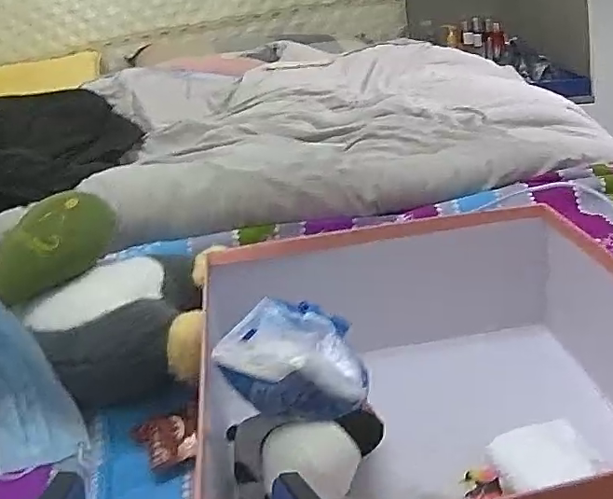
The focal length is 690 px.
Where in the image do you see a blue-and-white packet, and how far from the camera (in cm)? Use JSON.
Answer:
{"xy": [286, 353], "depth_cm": 41.1}

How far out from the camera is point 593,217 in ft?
2.722

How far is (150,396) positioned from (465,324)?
290 mm

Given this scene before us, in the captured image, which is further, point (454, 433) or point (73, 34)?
point (73, 34)

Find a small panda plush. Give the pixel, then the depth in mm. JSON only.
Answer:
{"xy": [306, 450], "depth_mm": 391}

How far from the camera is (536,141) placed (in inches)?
40.05

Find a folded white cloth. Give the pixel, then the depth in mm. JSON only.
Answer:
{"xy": [544, 454], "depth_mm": 397}

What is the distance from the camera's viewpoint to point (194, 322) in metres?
0.527

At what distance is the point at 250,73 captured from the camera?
4.457 ft

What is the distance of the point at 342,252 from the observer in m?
0.586

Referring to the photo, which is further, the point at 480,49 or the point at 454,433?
the point at 480,49

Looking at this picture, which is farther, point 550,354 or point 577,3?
point 577,3

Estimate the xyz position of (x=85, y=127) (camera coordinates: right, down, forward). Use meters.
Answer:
(-0.366, -0.211, 1.114)

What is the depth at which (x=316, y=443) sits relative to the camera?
0.393 meters

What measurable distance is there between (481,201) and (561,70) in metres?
1.348

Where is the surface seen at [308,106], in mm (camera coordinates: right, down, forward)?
(9, -251, 1207)

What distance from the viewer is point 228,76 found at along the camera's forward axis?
54.32 inches

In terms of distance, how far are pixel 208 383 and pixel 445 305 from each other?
0.286 meters

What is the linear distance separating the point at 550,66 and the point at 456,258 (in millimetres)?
1647

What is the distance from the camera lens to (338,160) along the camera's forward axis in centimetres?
88.9
